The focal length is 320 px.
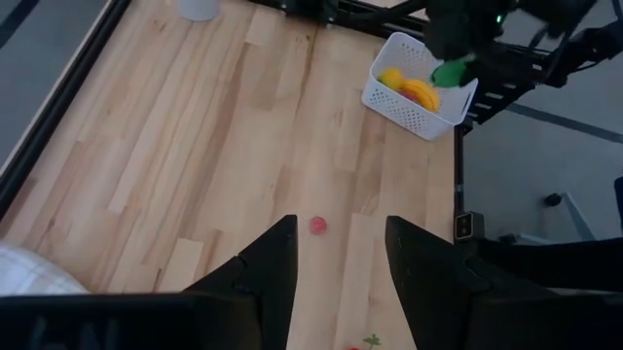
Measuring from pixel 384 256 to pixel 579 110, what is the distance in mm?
2076

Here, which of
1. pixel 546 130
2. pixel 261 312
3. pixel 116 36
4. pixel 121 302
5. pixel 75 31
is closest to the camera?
pixel 121 302

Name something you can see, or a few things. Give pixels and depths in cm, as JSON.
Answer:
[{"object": "basket", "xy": [412, 106], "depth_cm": 58.9}]

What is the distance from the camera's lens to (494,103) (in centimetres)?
82.0

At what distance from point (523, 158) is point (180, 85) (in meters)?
1.759

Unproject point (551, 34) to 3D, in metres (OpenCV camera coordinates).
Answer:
(0.287, -0.174, 0.377)

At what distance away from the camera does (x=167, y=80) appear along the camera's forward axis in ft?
1.965

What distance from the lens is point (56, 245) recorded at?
0.463 meters

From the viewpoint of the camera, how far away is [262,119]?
23.65 inches

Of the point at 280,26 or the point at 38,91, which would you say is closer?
the point at 280,26

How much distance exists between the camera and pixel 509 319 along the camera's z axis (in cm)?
4.9

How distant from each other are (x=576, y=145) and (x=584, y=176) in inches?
7.63

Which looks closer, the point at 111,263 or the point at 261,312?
the point at 261,312

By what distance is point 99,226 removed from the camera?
48.4 centimetres

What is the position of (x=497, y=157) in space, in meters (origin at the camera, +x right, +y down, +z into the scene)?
(0.974, -0.112, 1.657)

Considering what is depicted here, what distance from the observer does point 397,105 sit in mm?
604

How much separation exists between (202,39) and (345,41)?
30.7cm

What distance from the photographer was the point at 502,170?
163.3 cm
